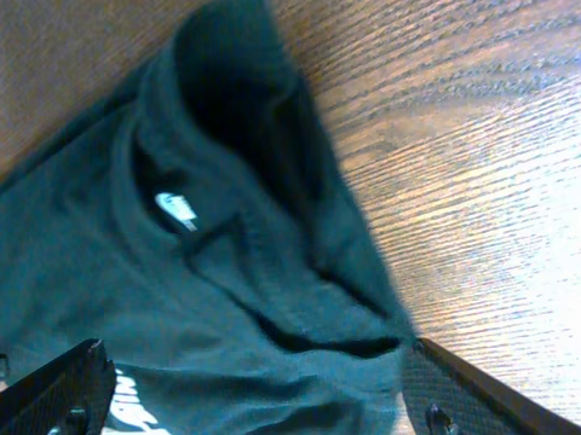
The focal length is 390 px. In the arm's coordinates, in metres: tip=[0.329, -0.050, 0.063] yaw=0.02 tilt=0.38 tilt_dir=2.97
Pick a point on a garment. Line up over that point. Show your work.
Garment: pixel (166, 239)
Spot straight below the gripper: (321, 247)
Error right in the picture ≈ -0.069 m
Error up in the picture ≈ -0.006 m (as if seen from straight overhead; perspective puts the point's pixel above the landing spot)
Picture right, in the arm's axes = (cos(yaw), sin(yaw)) = (cos(0.02), sin(0.02)) = (1.000, 0.020)
Picture up, in the arm's axes = (-sin(yaw), cos(yaw)) = (-0.020, 1.000)
Move = error right × picture right + error up × picture up = -0.069 × (1.000, 0.020) + (-0.006) × (-0.020, 1.000) = (-0.069, -0.007) m
New position = tip + move = (0.329, -0.050) + (-0.069, -0.007) = (0.260, -0.057) m
Distance to move = √((-0.069)² + (-0.007)²) = 0.069 m
Lined up already (within 0.02 m)? 0.069 ≥ 0.02, so no
